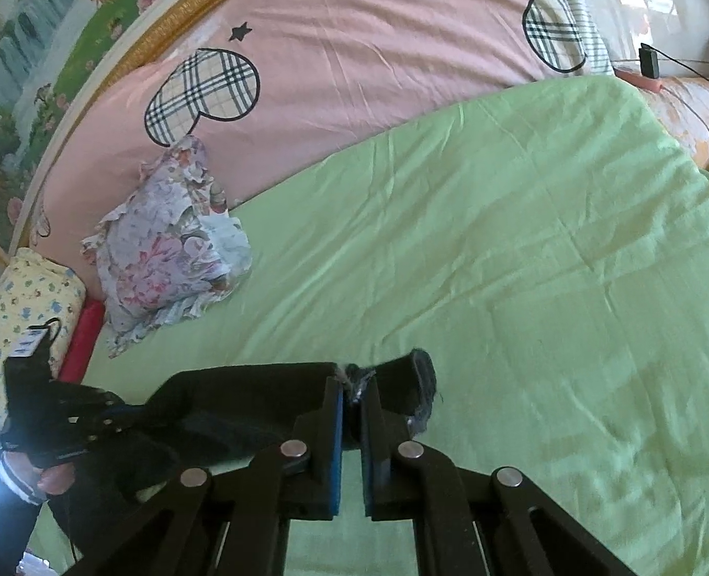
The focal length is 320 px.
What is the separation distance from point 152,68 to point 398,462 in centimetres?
72.0

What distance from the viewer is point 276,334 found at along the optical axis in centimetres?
33.1

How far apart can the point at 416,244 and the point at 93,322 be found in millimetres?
841

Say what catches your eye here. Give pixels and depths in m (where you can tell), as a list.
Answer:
- pants (257, 392): 0.183 m
- yellow patterned pillow (22, 314)
- floral ruffled cushion (168, 251): 0.453 m
- green sheet (508, 230): 0.258 m

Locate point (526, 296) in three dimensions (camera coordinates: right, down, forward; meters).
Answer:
(0.126, 0.005, 0.212)

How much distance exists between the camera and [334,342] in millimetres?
281

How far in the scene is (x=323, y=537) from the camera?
0.17 m

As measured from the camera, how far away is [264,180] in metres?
0.48

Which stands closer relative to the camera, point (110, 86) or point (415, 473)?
point (415, 473)

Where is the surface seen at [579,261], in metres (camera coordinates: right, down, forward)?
(0.174, -0.022, 0.204)

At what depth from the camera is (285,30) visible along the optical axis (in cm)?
36.2

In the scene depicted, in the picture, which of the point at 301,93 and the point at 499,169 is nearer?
the point at 499,169

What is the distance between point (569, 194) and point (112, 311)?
2.582 feet

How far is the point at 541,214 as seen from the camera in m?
0.25

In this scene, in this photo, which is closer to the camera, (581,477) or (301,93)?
(581,477)

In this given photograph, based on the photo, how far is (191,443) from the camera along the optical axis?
0.668ft

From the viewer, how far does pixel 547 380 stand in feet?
0.55

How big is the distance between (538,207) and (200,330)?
456 millimetres
